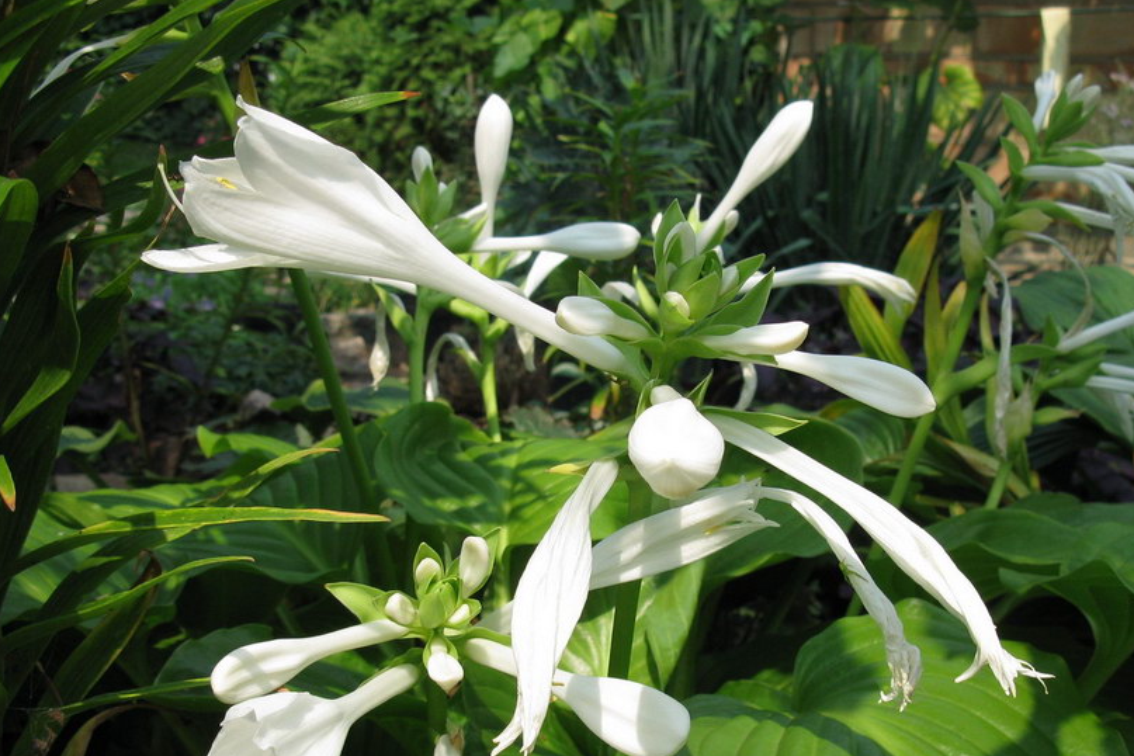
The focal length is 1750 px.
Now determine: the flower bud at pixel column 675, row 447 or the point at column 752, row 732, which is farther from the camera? point at column 752, row 732
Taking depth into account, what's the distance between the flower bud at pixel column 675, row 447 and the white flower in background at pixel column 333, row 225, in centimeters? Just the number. 9.7
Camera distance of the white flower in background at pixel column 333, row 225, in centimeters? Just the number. 39.2
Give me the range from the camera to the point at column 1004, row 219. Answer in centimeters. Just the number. 60.2
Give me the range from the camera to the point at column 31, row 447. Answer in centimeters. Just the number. 49.5
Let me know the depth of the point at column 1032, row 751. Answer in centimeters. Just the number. 49.7
